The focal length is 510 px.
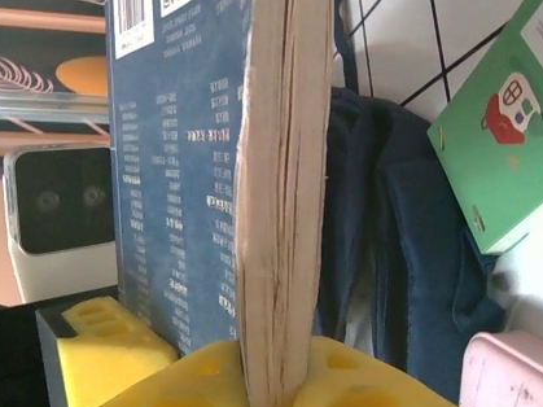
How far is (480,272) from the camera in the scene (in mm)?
294

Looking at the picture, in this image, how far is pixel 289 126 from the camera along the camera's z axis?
0.227 ft

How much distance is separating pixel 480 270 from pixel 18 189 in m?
0.24

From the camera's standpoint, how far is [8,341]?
0.19 m

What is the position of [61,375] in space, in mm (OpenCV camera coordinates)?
(-59, 49, 145)

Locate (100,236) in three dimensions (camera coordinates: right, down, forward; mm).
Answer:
(-73, 14, 218)

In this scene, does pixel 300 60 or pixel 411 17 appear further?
pixel 411 17

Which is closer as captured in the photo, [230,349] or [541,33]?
[230,349]

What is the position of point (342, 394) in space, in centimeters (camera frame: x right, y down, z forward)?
(1.0, 2.6, 7.1)

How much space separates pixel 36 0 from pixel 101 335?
608mm

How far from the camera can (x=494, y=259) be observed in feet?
0.96

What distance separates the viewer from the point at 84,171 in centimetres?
21.1

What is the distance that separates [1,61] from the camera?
0.76m

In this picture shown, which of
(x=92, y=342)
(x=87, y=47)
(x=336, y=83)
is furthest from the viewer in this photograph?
(x=87, y=47)

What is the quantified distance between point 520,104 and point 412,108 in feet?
0.42

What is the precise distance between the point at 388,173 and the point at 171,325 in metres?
0.23

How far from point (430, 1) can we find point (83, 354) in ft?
1.07

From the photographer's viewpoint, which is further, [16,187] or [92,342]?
[16,187]

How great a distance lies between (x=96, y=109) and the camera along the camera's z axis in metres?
0.91

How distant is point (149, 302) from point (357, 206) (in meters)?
0.22

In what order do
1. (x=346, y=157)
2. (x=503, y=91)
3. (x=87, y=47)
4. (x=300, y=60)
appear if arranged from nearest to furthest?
(x=300, y=60), (x=503, y=91), (x=346, y=157), (x=87, y=47)

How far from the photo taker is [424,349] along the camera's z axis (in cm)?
30.7

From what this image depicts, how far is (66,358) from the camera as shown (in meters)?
0.14
